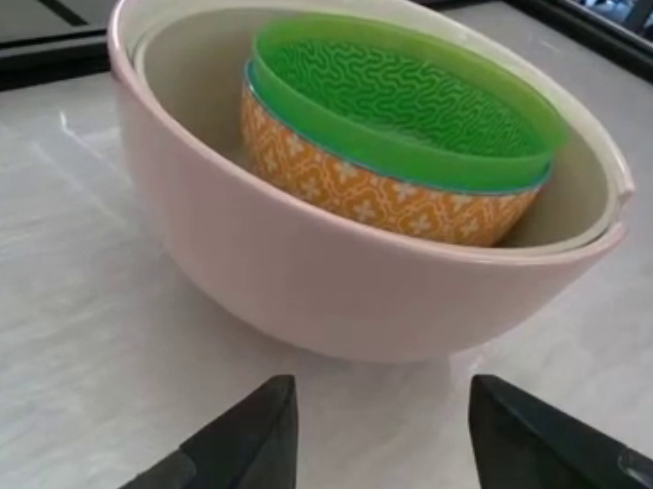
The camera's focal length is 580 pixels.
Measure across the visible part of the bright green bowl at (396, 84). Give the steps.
Physical size: about 11.5 cm
Edges: (253, 49), (550, 157)
Size in the image = sqrt((550 - 253)^2 + (157 - 49)^2) = 316 px
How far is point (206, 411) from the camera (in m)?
0.22
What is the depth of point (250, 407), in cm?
9.0
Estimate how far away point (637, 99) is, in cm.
70.8
